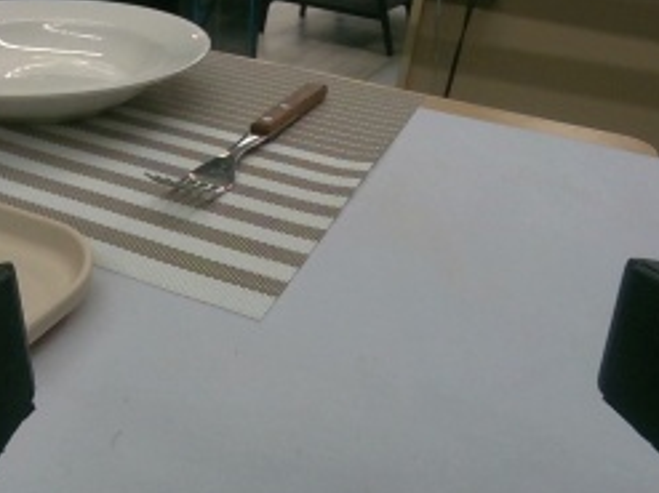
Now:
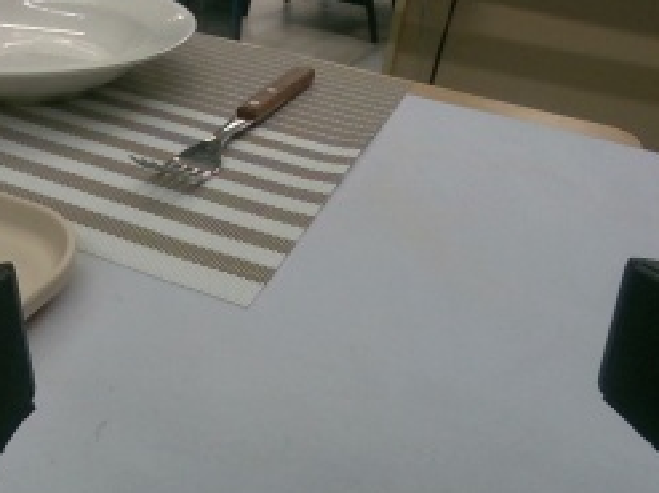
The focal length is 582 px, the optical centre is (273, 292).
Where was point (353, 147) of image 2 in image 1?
[365, 161]
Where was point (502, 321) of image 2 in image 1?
[513, 331]
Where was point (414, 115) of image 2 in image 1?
[426, 128]
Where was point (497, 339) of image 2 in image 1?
[508, 350]
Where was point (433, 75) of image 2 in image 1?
[448, 88]
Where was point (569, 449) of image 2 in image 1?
[580, 458]
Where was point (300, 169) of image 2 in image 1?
[312, 183]
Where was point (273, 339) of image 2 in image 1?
[284, 351]
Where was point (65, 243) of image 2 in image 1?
[82, 259]
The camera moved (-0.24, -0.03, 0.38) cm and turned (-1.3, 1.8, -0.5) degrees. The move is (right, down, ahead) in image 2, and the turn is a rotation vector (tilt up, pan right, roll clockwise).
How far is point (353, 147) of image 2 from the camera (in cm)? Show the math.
Match in image 1: (365, 161)
Lens distortion: small
With the camera's turn undone = (365, 161) rotated by (1.3, -1.8, 0.5) degrees = (348, 148)
Parallax in x = 348 − 353 = -5 px, too small to triangulate
Depth by eye ≈ 32.4 cm
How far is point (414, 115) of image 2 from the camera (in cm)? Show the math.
Match in image 1: (426, 128)
Lens distortion: small
With the camera's turn undone = (426, 128) rotated by (1.3, -1.8, 0.5) degrees = (409, 116)
Parallax in x = 409 − 414 = -5 px, too small to triangulate
Depth by eye ≈ 37.7 cm
